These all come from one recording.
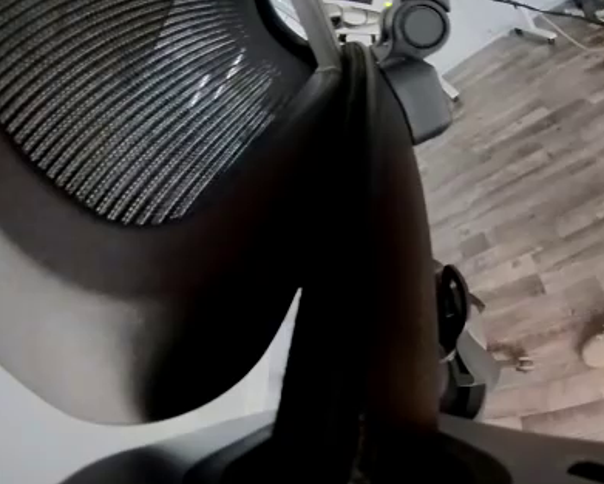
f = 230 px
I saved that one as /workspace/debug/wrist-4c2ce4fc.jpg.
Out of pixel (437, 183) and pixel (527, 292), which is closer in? pixel (527, 292)
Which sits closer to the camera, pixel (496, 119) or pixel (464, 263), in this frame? pixel (464, 263)
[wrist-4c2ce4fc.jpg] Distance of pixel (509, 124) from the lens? about 1054 mm
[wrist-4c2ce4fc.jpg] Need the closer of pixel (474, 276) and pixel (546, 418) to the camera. pixel (546, 418)
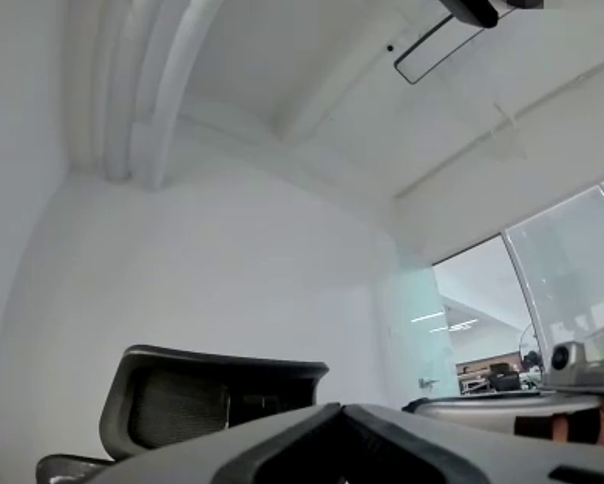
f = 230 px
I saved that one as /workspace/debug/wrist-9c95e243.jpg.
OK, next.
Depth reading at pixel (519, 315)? about 1811 mm
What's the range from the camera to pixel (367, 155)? about 2848 mm
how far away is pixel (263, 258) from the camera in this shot about 1651 mm
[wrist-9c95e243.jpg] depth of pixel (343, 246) about 2129 mm
